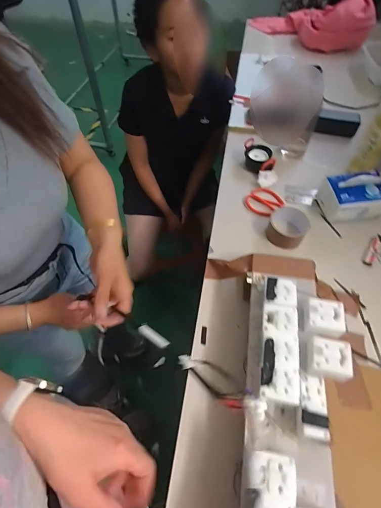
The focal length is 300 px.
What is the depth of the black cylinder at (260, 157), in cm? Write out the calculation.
Endpoints: (257, 144), (257, 173)
Physical span ≈ 7.9 cm
Span in the image = 173 − 144 = 29 px
Distance from the camera = focal length × physical span ÷ span in the image = 300 × 7.9 ÷ 29 = 81.7 cm
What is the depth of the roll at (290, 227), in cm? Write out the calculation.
Endpoints: (299, 209), (275, 246)
Physical span ≈ 9.8 cm
Span in the image = √((299 − 275)² + (246 − 209)²) = 44 px
Distance from the camera = focal length × physical span ÷ span in the image = 300 × 9.8 ÷ 44 = 66.8 cm
